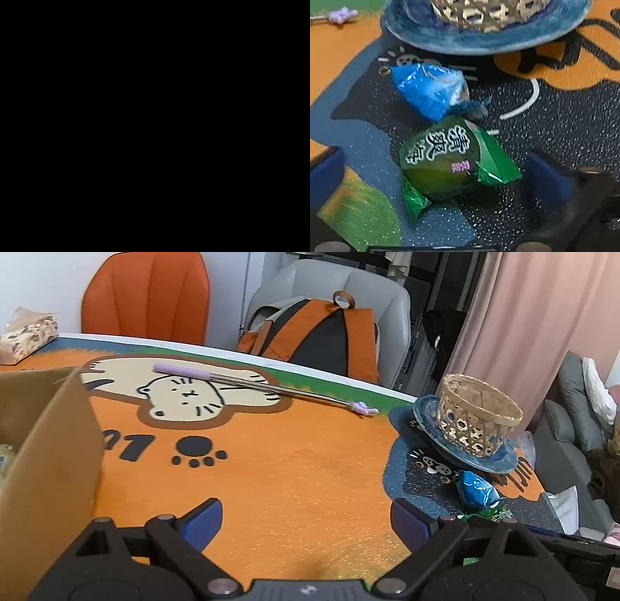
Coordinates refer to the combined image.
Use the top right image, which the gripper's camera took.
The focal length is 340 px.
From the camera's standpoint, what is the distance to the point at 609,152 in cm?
17.4

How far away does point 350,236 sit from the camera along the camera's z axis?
0.527ft

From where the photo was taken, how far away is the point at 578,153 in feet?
0.581

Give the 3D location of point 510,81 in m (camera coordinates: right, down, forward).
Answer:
(0.030, -0.028, 0.222)

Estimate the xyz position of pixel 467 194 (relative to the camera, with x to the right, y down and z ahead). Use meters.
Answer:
(0.002, 0.034, 0.170)

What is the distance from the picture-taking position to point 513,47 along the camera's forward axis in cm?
19.7

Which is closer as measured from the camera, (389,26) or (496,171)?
(496,171)

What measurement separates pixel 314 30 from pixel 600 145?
0.283 m

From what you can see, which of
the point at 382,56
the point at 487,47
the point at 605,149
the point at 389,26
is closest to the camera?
the point at 605,149

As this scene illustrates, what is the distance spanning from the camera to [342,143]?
204 millimetres

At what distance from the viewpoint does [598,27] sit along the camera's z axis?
0.248 m

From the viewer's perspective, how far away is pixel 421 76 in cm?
18.8

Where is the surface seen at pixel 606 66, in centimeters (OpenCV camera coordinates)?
(9.7, -3.7, 21.8)

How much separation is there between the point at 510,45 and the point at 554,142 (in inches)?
2.43

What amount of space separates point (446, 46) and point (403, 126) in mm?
56

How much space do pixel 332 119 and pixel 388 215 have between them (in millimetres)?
88

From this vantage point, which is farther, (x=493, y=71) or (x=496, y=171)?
(x=493, y=71)

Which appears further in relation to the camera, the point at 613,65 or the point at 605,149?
the point at 613,65

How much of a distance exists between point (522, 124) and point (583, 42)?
9.1cm

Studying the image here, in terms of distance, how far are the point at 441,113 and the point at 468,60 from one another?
77 mm

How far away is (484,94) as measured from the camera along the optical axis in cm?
21.8

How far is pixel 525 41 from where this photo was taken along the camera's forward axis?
0.643 feet

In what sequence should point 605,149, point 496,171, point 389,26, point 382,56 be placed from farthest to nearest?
1. point 382,56
2. point 389,26
3. point 605,149
4. point 496,171
